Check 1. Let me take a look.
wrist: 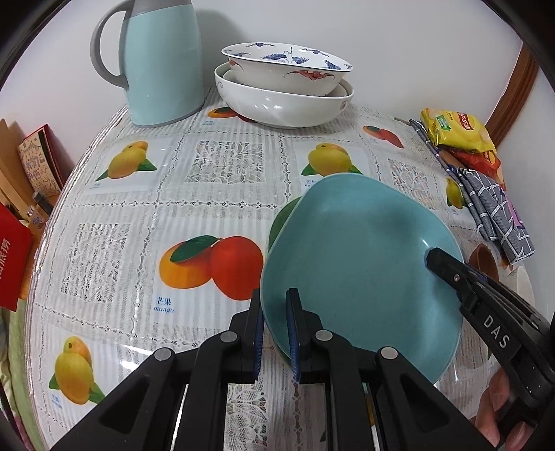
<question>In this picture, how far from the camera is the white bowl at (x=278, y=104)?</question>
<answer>19.7 cm.</answer>
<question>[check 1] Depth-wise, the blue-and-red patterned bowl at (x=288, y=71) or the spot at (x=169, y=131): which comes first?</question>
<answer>The blue-and-red patterned bowl at (x=288, y=71).</answer>
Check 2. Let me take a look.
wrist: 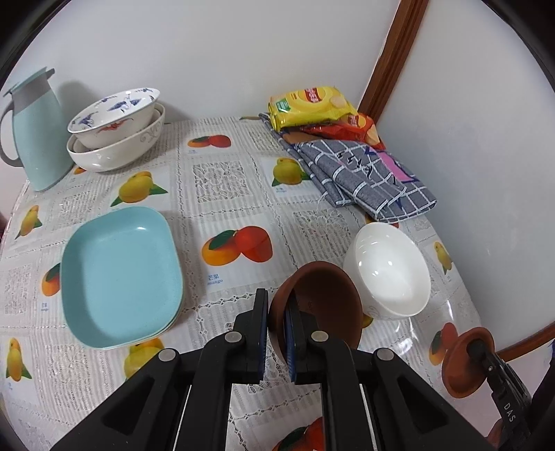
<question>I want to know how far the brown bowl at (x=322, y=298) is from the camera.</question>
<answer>13.6 cm.</answer>
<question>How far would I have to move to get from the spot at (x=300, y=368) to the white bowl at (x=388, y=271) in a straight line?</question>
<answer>25.0 cm.</answer>
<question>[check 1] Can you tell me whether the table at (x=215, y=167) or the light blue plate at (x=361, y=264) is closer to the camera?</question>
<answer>The light blue plate.</answer>
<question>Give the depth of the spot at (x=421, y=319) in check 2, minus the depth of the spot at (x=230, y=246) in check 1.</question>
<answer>7.4 cm.</answer>
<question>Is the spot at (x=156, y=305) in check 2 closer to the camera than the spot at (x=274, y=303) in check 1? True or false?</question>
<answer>False.</answer>
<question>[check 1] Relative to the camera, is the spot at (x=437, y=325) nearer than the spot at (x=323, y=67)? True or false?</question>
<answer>True.</answer>
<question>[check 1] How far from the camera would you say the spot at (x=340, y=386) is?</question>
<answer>5.0 cm.</answer>
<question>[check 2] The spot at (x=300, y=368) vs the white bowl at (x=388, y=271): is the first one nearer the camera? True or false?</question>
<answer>True.</answer>
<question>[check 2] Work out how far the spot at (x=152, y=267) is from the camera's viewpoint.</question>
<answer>20.1 cm.</answer>
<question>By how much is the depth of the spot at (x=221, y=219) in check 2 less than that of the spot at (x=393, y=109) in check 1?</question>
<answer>9.8 cm.</answer>
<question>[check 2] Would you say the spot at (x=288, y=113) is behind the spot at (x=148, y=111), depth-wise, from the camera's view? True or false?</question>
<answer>True.</answer>
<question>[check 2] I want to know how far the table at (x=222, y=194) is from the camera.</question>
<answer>29.4 cm.</answer>
